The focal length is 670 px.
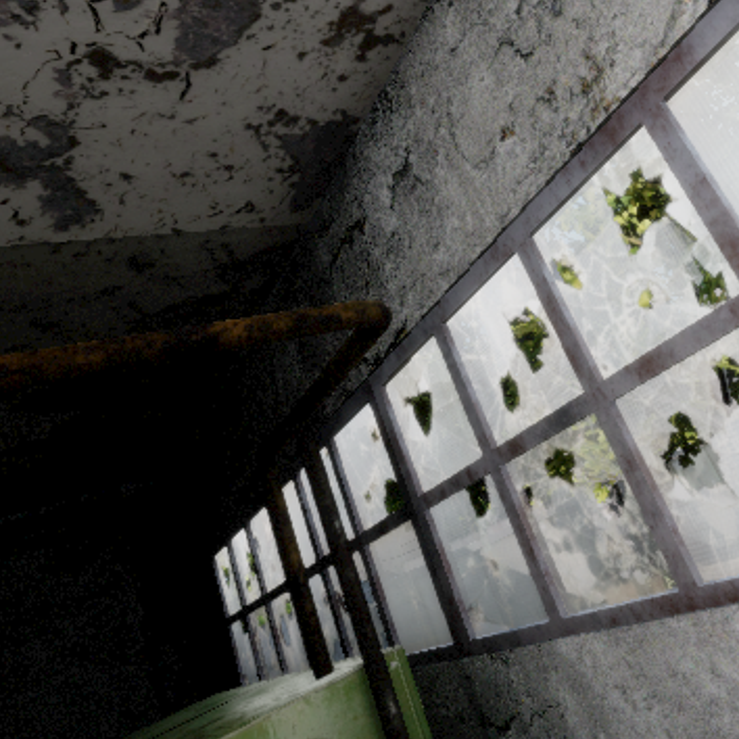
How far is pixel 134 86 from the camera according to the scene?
4.60 meters

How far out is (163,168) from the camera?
5523mm

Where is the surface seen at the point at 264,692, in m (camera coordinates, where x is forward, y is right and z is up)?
(6.09, -0.77, -2.51)

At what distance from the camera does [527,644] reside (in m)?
5.14

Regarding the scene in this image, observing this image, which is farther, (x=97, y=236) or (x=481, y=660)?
(x=97, y=236)

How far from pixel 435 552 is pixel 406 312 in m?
2.09

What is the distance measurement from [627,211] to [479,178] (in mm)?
5294

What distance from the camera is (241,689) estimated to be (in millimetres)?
7932

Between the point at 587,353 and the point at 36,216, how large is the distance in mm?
4442

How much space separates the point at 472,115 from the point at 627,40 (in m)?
1.39

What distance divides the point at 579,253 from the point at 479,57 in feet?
30.3

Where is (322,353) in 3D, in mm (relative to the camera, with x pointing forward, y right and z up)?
(7359, -454, 218)

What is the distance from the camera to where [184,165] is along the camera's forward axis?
5573 millimetres

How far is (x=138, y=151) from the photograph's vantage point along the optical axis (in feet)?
17.2

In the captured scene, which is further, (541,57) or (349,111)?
(349,111)

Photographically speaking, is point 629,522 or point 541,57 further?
point 629,522

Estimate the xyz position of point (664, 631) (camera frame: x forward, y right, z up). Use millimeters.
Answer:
(3858, 1685, -1449)

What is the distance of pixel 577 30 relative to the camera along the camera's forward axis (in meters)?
3.41

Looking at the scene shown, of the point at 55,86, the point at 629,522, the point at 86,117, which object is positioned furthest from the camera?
the point at 629,522

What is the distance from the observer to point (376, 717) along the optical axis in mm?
4462

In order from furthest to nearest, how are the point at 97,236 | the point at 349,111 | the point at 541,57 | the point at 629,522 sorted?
the point at 629,522, the point at 97,236, the point at 349,111, the point at 541,57

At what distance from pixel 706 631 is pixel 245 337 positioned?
2839 mm

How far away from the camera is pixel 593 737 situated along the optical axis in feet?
15.1
